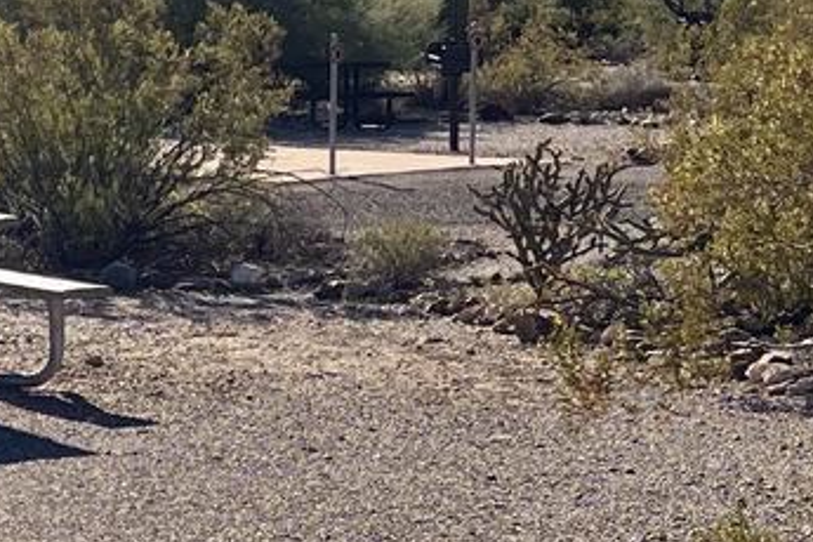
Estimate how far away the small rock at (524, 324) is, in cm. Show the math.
Endpoints: (493, 326), (555, 326)
Real size ≈ 28.3 cm
Apparent size = 555 - 493 = 62 px
Focal length ≈ 2490 px
Depth = focal length · real size / apparent size = 2490 · 28.3 / 62 = 1136.6 cm
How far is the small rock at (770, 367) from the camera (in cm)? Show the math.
Endpoints: (745, 371), (794, 365)
Real size ≈ 19.4 cm
Apparent size = √((794 - 745)² + (371 - 365)²) = 49 px
Depth = focal length · real size / apparent size = 2490 · 19.4 / 49 = 985.8 cm
